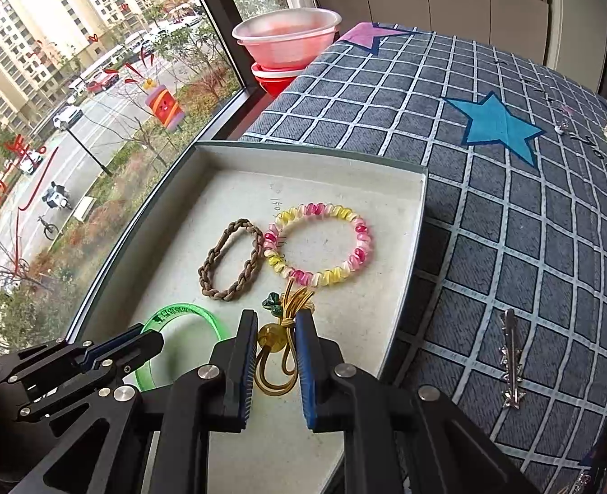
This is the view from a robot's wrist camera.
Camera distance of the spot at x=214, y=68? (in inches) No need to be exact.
36 inches
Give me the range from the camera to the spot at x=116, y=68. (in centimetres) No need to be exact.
57 centimetres
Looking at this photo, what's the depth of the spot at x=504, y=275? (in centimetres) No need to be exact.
16 centimetres
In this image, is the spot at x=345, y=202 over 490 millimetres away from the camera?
No
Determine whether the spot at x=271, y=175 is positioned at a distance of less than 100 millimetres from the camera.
No
